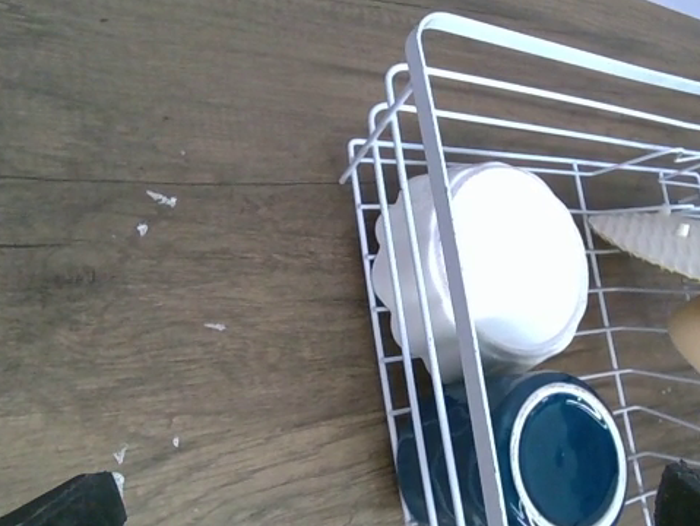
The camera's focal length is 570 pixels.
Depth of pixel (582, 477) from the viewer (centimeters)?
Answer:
Roughly 25.1 cm.
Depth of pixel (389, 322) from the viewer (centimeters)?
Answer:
Roughly 34.5 cm.
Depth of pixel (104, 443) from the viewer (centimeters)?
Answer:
Roughly 26.0 cm.
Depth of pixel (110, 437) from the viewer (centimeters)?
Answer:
Roughly 26.2 cm.
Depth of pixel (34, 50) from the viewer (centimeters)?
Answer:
Roughly 29.1 cm.
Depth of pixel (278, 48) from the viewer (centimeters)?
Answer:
Roughly 35.9 cm.
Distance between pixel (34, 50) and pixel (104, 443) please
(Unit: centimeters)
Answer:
Roughly 19.2 cm.
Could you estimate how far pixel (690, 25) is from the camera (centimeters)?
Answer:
Roughly 62.4 cm.
